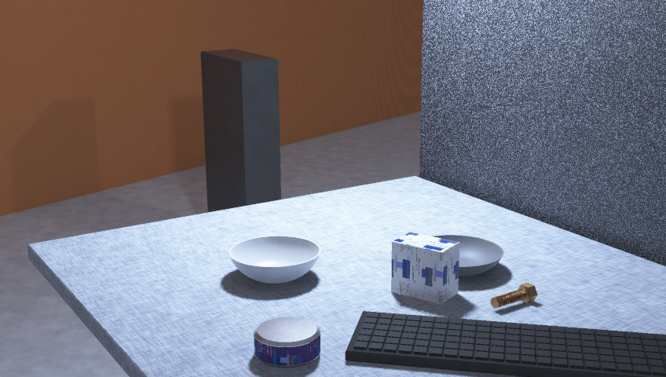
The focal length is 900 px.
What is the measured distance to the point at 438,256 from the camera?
1289 millimetres

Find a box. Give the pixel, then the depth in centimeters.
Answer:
(425, 268), 130.6 centimeters

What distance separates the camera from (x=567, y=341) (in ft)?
3.770

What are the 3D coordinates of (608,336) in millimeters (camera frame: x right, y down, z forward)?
(357, 192, 1162)

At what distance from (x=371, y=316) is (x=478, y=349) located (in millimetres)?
167

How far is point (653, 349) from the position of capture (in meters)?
1.124

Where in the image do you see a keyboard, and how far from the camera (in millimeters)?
(505, 347), 1139 millimeters

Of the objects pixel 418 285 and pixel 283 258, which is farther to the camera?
pixel 283 258

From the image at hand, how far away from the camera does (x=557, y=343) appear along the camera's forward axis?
1143 millimetres

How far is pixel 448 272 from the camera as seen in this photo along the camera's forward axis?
4.291 ft

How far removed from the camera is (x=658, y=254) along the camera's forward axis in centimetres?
148.7

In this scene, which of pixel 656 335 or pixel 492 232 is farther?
pixel 492 232

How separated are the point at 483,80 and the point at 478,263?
0.481m

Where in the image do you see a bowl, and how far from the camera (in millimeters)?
(275, 256), 1465 millimeters

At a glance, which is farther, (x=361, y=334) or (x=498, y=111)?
(x=498, y=111)

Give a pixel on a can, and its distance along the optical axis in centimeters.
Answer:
(287, 342), 111.0 centimeters

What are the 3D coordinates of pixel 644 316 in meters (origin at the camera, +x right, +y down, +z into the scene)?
(0.440, 0.180, 1.264)

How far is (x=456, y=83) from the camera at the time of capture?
73.38 inches

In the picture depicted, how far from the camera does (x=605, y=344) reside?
114.0 cm

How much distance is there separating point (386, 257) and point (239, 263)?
271 mm

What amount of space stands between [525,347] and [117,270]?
67.3cm
